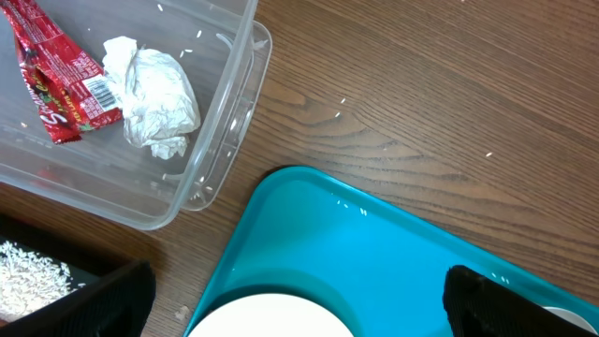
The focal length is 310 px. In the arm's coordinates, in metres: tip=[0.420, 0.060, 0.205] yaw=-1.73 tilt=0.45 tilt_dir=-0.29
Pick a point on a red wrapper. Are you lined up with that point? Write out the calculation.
Red wrapper: pixel (63, 74)
Spot straight below the gripper: (286, 200)
Offset right in the image ≈ -0.184 m
Offset up in the image ≈ 0.106 m
Image right, in the arm's axes = (cos(yaw), sin(yaw)) = (cos(-1.73), sin(-1.73)) = (-0.159, -0.987)
Image up, in the arm's axes = (-sin(yaw), cos(yaw)) = (0.987, -0.159)
Move = offset right * image right + offset up * image up = -0.184 * (-0.159, -0.987) + 0.106 * (0.987, -0.159) = (0.134, 0.165) m
Target = tip + move = (0.420, 0.060) + (0.134, 0.165) = (0.554, 0.225) m
Distance to move = sqrt(0.134^2 + 0.165^2) = 0.213 m
Lined up (within 0.02 m)? 0.213 >= 0.02, so no
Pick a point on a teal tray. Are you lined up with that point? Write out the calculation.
Teal tray: pixel (328, 246)
Spot straight below the gripper: (286, 200)
Offset right in the image ≈ 0.043 m
Offset up in the image ≈ -0.046 m
Image right, in the arm's axes = (cos(yaw), sin(yaw)) = (cos(-1.73), sin(-1.73)) = (-0.159, -0.987)
Image up, in the arm's axes = (-sin(yaw), cos(yaw)) = (0.987, -0.159)
Move = offset right * image right + offset up * image up = 0.043 * (-0.159, -0.987) + (-0.046) * (0.987, -0.159) = (-0.052, -0.035) m
Target = tip + move = (0.420, 0.060) + (-0.052, -0.035) = (0.368, 0.025) m
Distance to move = sqrt((-0.052)^2 + (-0.035)^2) = 0.063 m
Lined up (within 0.02 m)? 0.063 >= 0.02, so no
